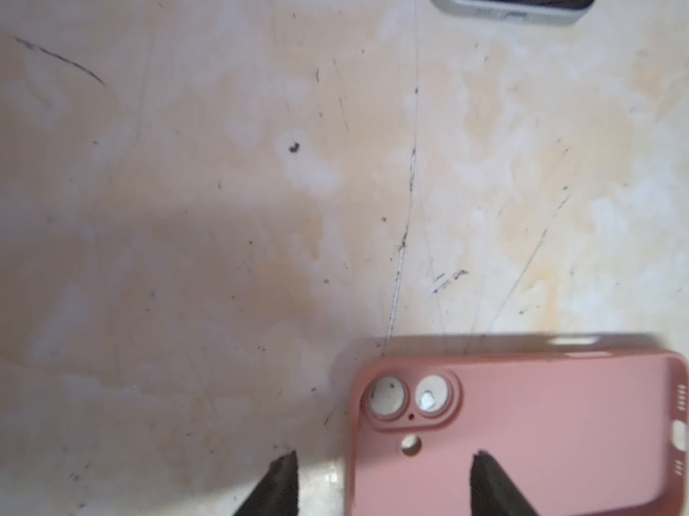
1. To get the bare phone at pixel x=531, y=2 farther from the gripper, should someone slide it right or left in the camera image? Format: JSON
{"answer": "right"}
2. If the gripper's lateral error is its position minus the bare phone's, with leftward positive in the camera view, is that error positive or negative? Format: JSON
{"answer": "positive"}
